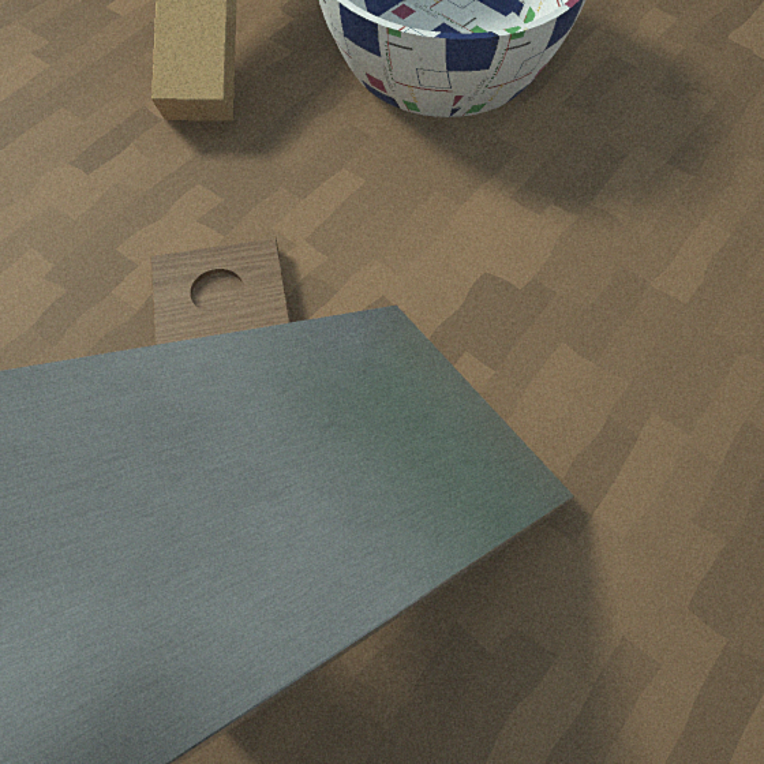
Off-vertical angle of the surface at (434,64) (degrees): 11
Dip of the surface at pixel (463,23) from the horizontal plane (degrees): 0
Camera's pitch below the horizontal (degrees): 62
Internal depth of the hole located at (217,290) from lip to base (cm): 0.4
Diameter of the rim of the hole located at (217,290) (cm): 2.6
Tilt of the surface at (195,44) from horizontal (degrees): 23
